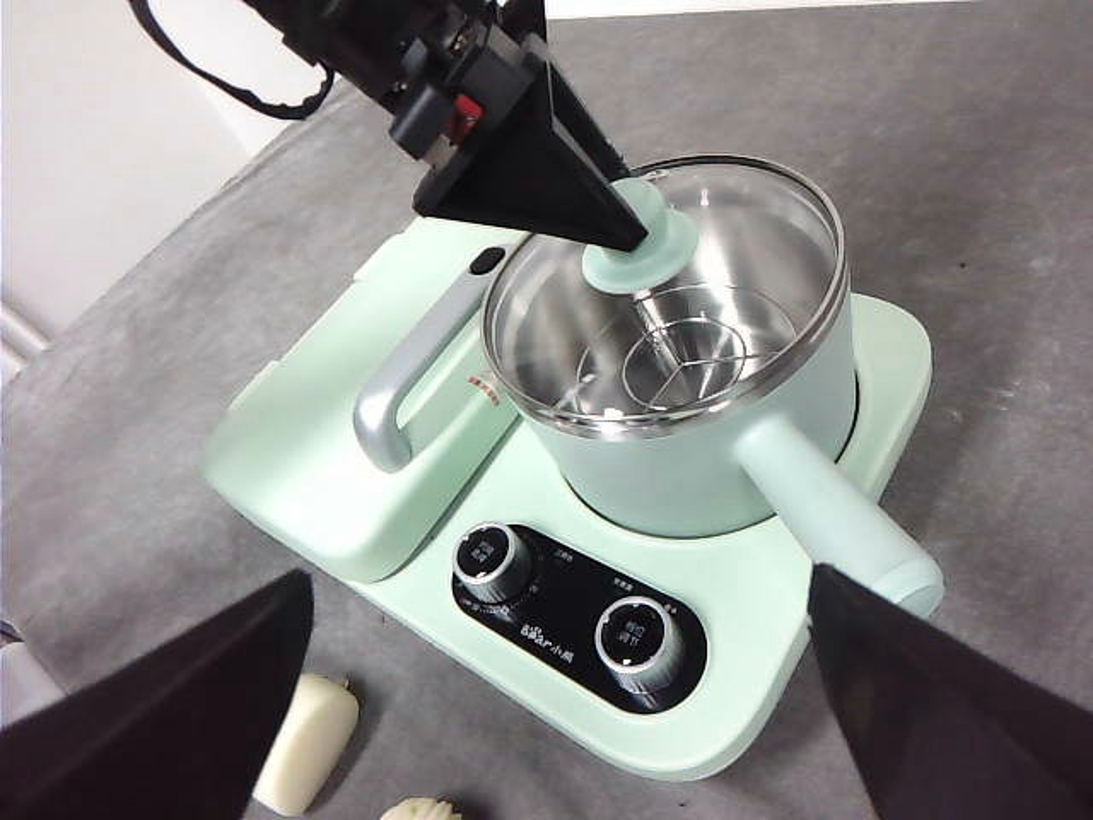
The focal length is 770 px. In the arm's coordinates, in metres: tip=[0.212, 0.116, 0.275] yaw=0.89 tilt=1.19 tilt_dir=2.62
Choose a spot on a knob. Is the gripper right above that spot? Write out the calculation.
Knob: at (490, 562)
Where the gripper would land: below the image
Error right in the image ≈ -0.101 m
Error up in the image ≈ 0.132 m
Image right, in the arm's axes = (cos(yaw), sin(yaw)) = (cos(0.89), sin(0.89)) = (0.629, 0.777)
Image up, in the arm's axes = (-sin(yaw), cos(yaw)) = (-0.777, 0.629)
Move = error right * image right + error up * image up = -0.101 * (0.629, 0.777) + 0.132 * (-0.777, 0.629) = (-0.166, 0.005) m
Goal = tip + move = (0.212, 0.116) + (-0.166, 0.005) = (0.046, 0.121) m
Length of the move = sqrt((-0.166)^2 + 0.005^2) = 0.166 m
Lined up (within 0.02 m)? 0.166 >= 0.02, so no
